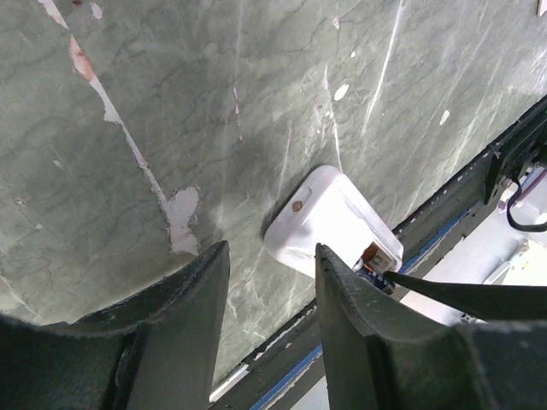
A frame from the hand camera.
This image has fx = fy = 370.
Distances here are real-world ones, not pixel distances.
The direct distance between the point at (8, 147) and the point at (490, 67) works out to 10.2 in.
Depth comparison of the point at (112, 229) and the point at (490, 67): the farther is the point at (490, 67).
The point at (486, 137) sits 11.6 in from the camera.
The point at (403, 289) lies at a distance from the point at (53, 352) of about 13.6 in.
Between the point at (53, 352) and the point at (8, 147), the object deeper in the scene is the point at (8, 147).
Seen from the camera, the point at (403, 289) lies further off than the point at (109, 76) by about 9.9 in.
